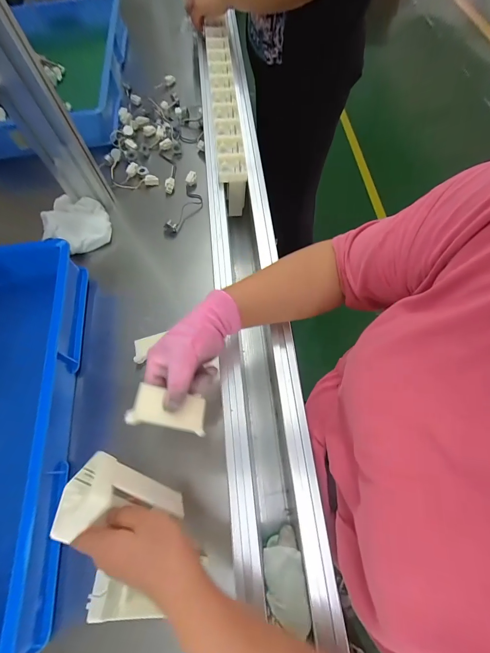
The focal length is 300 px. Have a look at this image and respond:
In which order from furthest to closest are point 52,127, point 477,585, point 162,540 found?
point 52,127
point 162,540
point 477,585

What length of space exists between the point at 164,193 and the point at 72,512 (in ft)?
2.250

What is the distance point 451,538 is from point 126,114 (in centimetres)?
104.3

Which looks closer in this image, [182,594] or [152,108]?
[182,594]

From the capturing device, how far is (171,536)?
0.870 ft

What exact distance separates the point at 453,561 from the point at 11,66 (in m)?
0.759

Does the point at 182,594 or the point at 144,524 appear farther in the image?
the point at 144,524

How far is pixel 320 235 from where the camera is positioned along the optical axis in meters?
1.650

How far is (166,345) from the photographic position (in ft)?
1.043

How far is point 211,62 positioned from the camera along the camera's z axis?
2.269ft

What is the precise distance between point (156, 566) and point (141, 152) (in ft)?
2.774

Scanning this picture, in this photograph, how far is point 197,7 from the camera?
2.327 feet

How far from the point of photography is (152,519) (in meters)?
0.269

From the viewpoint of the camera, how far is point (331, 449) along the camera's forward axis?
1.028ft

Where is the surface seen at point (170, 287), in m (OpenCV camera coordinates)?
(-0.163, -0.085, 0.665)

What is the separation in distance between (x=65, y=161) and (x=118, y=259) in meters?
0.207

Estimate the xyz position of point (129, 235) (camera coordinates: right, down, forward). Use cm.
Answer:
(-26.0, -20.6, 68.4)

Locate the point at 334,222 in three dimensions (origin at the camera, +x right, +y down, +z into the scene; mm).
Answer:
(491, -568, 1659)

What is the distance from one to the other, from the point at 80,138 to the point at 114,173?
0.549 feet

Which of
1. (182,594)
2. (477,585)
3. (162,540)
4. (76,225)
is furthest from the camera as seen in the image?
(76,225)

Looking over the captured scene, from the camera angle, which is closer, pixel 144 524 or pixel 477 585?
pixel 477 585

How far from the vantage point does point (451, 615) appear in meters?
0.164

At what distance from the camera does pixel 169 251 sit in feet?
2.230
